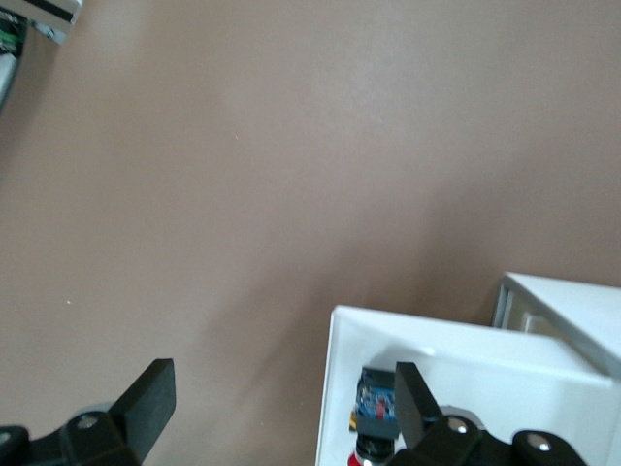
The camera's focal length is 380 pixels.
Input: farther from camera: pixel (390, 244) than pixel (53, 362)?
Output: nope
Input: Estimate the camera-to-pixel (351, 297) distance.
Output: approximately 44.2 cm
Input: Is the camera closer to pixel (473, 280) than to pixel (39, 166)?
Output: yep
